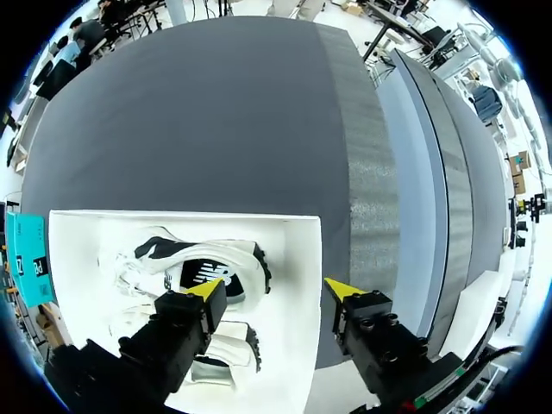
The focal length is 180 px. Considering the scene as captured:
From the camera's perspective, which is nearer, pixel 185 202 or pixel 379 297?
pixel 379 297

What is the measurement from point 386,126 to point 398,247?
27.4 cm

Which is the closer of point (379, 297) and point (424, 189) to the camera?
point (379, 297)

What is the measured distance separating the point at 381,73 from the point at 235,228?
1.693 meters

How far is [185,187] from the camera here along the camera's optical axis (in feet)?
0.882

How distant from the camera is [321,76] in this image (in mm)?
319

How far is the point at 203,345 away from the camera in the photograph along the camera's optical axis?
65 mm

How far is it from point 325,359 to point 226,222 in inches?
13.22

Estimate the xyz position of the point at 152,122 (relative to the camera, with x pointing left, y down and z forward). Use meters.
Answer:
(0.243, -0.176, 0.270)

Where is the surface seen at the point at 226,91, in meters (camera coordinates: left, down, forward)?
(0.094, -0.234, 0.292)

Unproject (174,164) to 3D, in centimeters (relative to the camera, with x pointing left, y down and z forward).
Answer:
(17.0, -8.0, 27.0)

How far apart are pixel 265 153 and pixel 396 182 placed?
275 mm

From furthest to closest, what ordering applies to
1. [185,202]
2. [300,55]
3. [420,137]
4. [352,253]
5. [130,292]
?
[420,137], [300,55], [352,253], [185,202], [130,292]

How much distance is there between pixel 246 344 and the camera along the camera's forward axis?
218 millimetres

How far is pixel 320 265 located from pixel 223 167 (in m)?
0.215

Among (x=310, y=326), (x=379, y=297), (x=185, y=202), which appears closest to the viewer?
(x=379, y=297)

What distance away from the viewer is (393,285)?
0.303m

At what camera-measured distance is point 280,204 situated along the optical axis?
0.927 feet

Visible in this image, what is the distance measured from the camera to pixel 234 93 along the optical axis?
29.3 cm

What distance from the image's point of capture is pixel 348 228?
0.958ft

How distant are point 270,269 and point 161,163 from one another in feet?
0.846

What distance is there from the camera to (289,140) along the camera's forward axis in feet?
0.966

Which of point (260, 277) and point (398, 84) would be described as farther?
point (398, 84)
